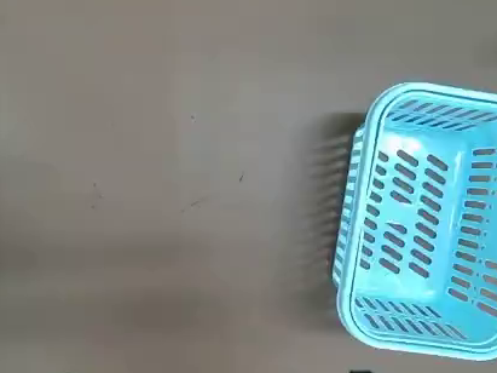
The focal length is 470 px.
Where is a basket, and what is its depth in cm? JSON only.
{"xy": [452, 173], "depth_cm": 61.5}
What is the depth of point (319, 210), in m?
0.622
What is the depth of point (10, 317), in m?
0.620
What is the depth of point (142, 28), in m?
0.601
